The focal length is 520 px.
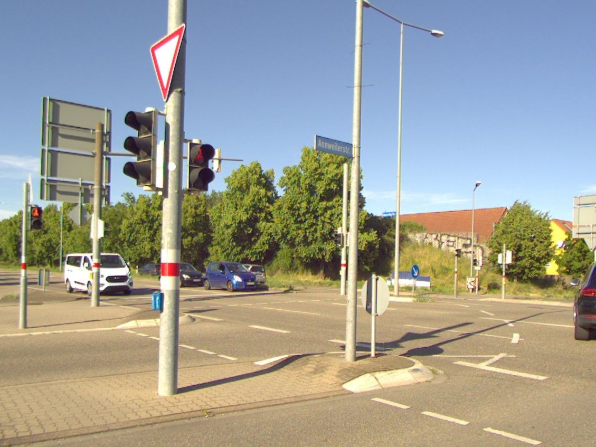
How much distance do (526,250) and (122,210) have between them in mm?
54730

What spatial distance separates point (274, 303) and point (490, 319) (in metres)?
7.01

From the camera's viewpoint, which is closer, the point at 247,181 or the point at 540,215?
the point at 540,215

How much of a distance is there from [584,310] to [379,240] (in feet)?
128

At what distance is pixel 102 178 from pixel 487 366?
14842mm

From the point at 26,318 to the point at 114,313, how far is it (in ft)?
7.56

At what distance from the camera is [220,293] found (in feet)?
75.4

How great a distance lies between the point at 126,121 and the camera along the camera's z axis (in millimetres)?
5805

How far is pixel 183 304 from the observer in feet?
57.3

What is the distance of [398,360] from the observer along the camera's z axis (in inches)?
296

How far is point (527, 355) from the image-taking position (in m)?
9.01

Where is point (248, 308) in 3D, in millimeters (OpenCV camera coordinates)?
(-1570, 2562, 16063)

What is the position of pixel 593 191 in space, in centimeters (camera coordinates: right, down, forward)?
(1610, -163, 3019)

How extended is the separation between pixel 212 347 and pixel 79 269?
1739cm

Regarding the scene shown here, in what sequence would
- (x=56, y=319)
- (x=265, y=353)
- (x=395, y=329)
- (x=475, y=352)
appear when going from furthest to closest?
1. (x=56, y=319)
2. (x=395, y=329)
3. (x=475, y=352)
4. (x=265, y=353)

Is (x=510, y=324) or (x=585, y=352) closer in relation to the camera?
(x=585, y=352)

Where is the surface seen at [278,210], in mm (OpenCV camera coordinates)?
(-1834, -1131, 47525)

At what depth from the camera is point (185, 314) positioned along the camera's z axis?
544 inches

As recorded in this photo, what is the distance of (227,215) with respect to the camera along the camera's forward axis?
51593mm

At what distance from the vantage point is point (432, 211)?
81828 millimetres

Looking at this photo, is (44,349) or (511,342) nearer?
(44,349)

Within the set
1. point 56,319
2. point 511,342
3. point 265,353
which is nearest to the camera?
point 265,353

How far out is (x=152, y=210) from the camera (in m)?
72.7
